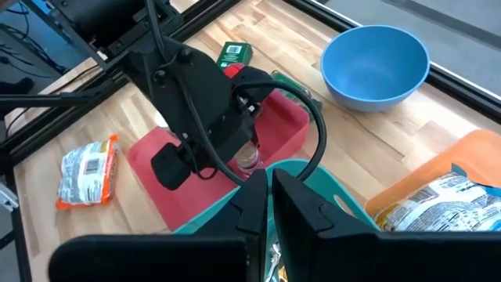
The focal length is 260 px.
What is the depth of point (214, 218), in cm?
6.5
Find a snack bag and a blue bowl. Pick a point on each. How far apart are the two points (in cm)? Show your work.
Snack bag: at (89, 163), depth: about 46.3 cm
Blue bowl: at (374, 66), depth: about 43.2 cm
Difference in the image plane: about 53.2 cm
Depth difference = 46.3 - 43.2 = 3.1 cm
Distance = sqrt(difference in the image plane^2 + depth difference^2) = sqrt(53.2^2 + 3.1^2) = 53.3 cm
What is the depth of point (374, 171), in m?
0.375
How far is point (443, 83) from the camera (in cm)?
39.1
